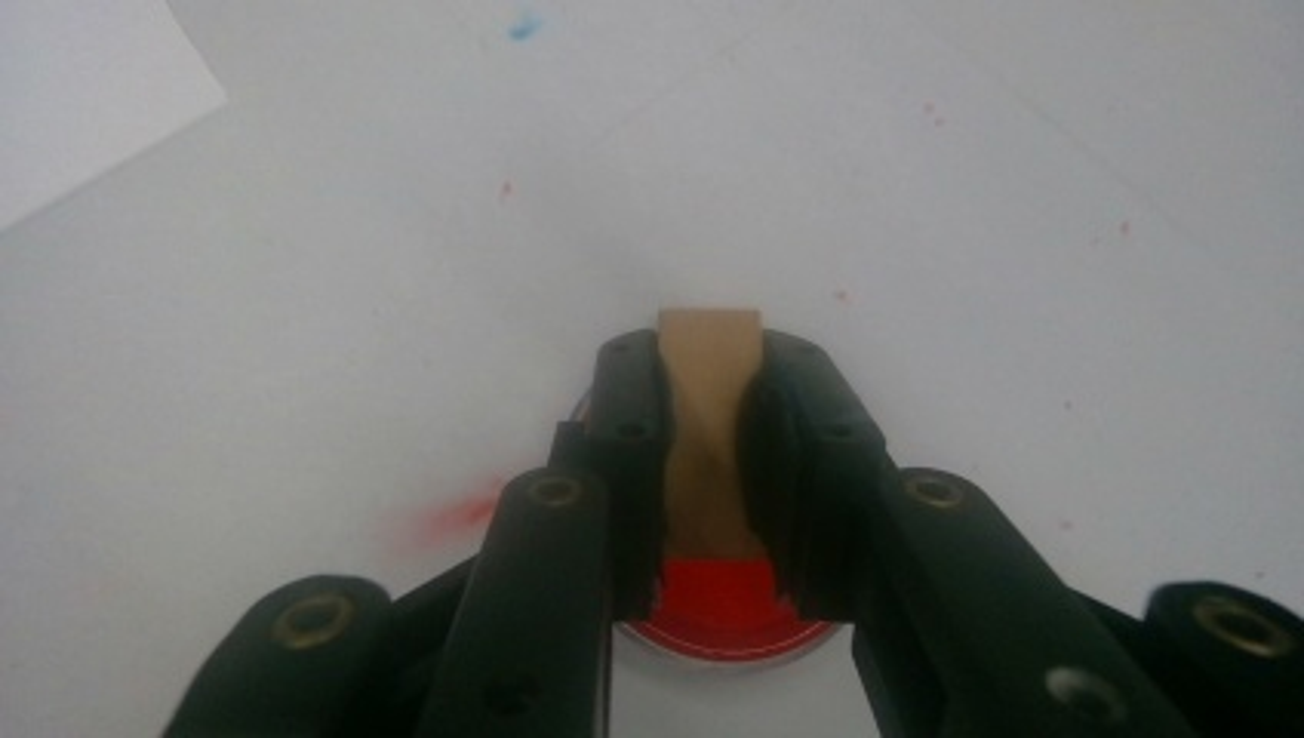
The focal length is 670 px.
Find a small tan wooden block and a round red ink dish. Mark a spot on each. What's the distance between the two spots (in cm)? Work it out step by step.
Small tan wooden block: pixel (708, 339), depth ≈ 10.0 cm
Round red ink dish: pixel (721, 622), depth ≈ 14.7 cm
Difference across the image ≈ 6.1 cm
Depth difference = 14.7 − 10.0 = 4.7 cm
Total distance = √(difference across the image² + depth difference²) = √(6.1² + 4.7²) = 7.7 cm
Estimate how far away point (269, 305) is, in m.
0.171
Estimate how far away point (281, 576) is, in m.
0.151
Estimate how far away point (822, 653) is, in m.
0.162
